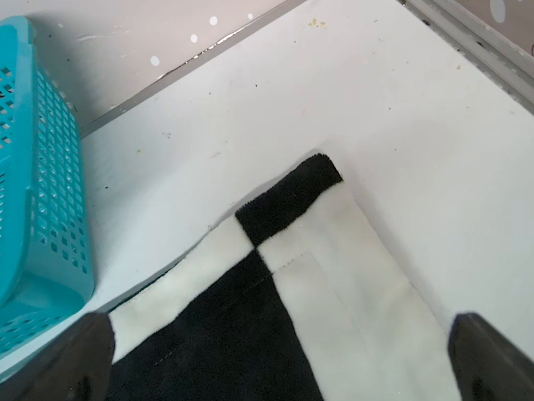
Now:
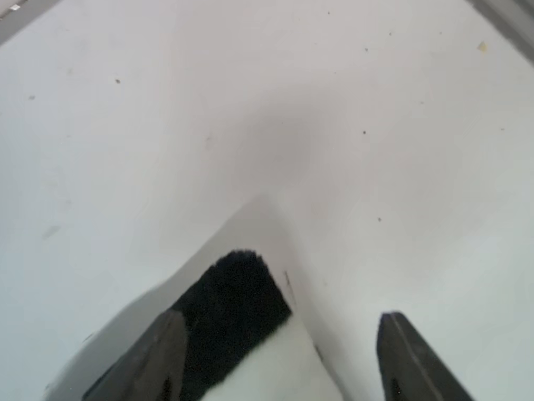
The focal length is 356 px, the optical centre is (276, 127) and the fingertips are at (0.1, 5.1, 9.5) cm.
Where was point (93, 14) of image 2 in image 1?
[244, 55]
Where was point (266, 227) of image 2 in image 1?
[335, 149]
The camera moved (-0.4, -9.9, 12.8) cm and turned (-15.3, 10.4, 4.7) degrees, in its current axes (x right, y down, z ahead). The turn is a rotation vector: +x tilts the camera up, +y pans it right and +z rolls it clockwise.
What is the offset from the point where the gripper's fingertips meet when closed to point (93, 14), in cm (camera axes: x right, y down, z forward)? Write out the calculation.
In image 1: (244, 55)
Lens distortion: small
Corrected for the turn = (244, 55) rotated by (15.3, -10.4, -4.7) degrees = (159, -51)
Shift in x = 159 - 93 = 66 px
Pixels from centre = 159 - 276 = -117 px
Depth = (focal length * move right - pixels from centre * move ahead) / shift = (356 * (-0.4) - (-117) * 12.8) / 66 = (-142.4 - (-1497.6)) / 66 = 1355.2 / 66 = 20.5 cm
Right of the camera ≈ -10.5 cm
Down from the camera ≈ -6.1 cm
From the fingertips = (right, down, depth) - fingertips = (-10.5, -6.1, 20.5) - (0.1, 5.1, 9.5) = (-10.6, -11.2, 11.0) cm
Between the fingers? no
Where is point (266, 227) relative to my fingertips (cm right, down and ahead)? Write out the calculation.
In image 1: (335, 149)
Lens distortion: small
Corrected for the turn = (335, 149) rotated by (15.3, -10.4, -4.7) degrees = (268, 51)
Shift in y = 51 - 227 = -176 px
Pixels from centre = 51 - 127 = -76 px
Depth = (focal length * move down - pixels from centre * move ahead) / shift = (356 * (-9.9) - (-76) * 12.8) / (-176) = (-3524.4 - (-972.8)) / (-176) = -2551.6 / (-176) = 14.5 cm
Right of the camera ≈ -0.4 cm
Down from the camera ≈ 3.8 cm
From the fingertips = (right, down, depth) - fingertips = (-0.4, 3.8, 14.5) - (0.1, 5.1, 9.5) = (-0.5, -1.3, 5.0) cm
Between the fingers? no
